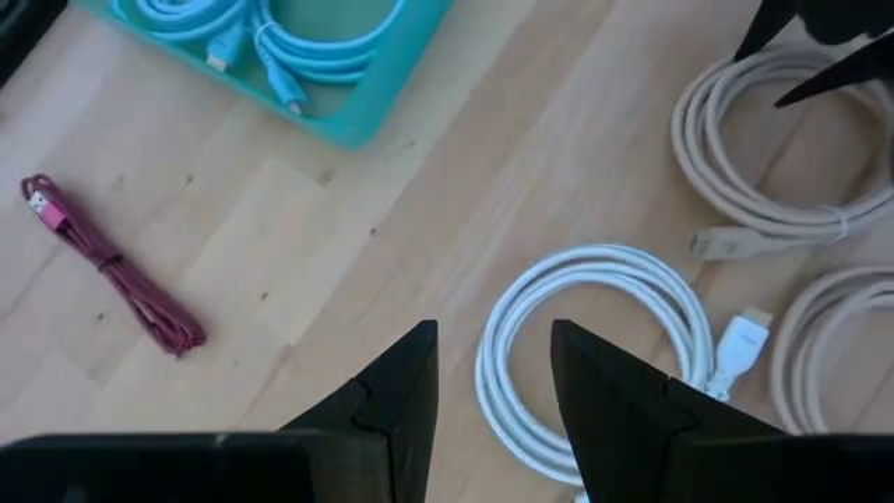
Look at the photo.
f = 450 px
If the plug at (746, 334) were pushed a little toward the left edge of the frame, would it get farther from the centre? No
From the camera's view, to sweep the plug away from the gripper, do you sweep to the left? No
